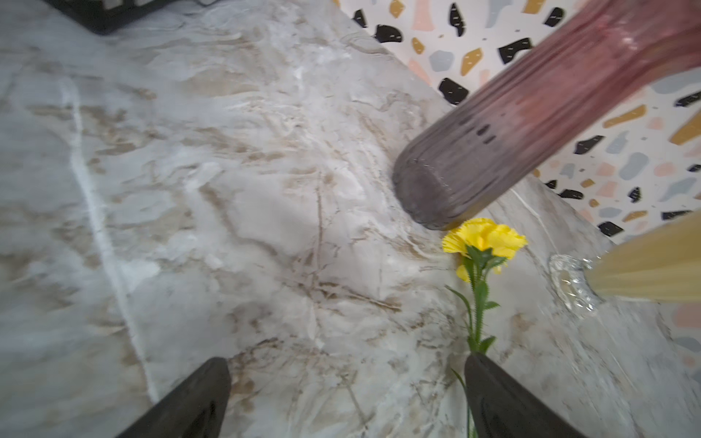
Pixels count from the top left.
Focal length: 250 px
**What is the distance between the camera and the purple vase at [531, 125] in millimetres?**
approx. 184mm

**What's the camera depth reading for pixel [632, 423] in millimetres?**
approx. 313mm

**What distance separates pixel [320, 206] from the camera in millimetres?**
approx. 215mm

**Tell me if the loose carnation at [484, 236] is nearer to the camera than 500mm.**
yep

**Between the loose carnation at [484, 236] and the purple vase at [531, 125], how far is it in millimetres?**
approx. 93mm

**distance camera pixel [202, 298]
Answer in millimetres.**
approx. 149mm

